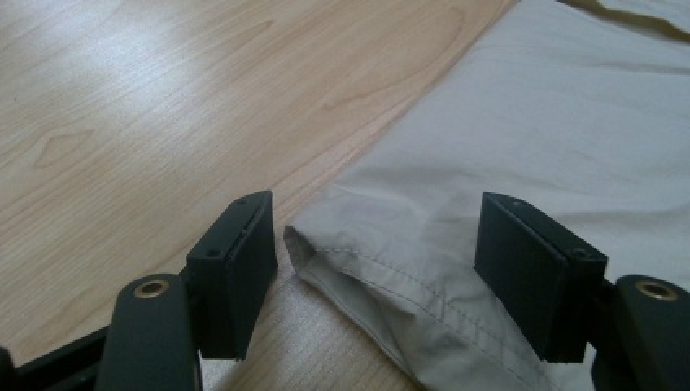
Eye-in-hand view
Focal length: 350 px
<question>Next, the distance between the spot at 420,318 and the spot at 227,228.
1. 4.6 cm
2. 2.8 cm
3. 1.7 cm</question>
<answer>1.</answer>
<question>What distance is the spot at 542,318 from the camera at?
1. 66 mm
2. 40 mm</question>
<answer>1.</answer>
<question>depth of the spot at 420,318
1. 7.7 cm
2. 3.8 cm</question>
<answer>1.</answer>
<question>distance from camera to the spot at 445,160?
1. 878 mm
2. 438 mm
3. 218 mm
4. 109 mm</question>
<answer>4.</answer>
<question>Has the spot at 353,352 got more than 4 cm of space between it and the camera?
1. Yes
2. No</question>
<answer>1.</answer>
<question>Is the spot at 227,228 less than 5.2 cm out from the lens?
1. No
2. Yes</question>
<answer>1.</answer>
